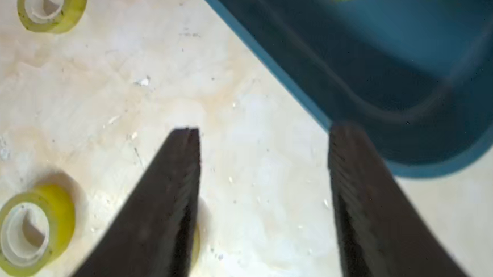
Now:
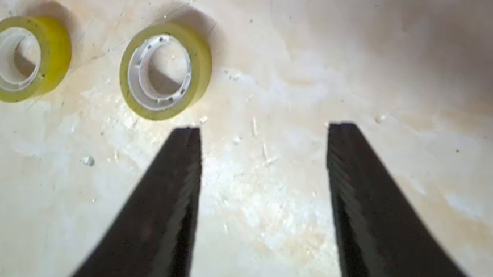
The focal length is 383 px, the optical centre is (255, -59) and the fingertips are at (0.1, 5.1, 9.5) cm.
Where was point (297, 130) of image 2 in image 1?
out of view
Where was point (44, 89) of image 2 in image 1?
[49, 261]
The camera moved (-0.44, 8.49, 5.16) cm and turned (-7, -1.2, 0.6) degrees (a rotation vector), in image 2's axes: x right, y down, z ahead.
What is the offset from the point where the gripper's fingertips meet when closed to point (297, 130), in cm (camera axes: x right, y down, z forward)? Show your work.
Match in image 1: out of view, so can't triangulate
Estimated depth: about 19.9 cm
Right of the camera: about 2.2 cm
Down from the camera: about 9.2 cm
From the fingertips = (right, down, depth) - fingertips = (2.2, 9.2, 19.9) - (0.1, 5.1, 9.5) = (2.1, 4.1, 10.4) cm
Between the fingers? no
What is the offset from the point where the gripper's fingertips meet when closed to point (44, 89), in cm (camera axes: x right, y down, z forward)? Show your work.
Match in image 1: (49, 261)
Lens distortion: small, but non-square pixels can throw off triangulation
Estimated depth: about 22.3 cm
Right of the camera: about -12.3 cm
Down from the camera: about 8.1 cm
From the fingertips = (right, down, depth) - fingertips = (-12.3, 8.1, 22.3) - (0.1, 5.1, 9.5) = (-12.4, 3.0, 12.8) cm
Between the fingers? no
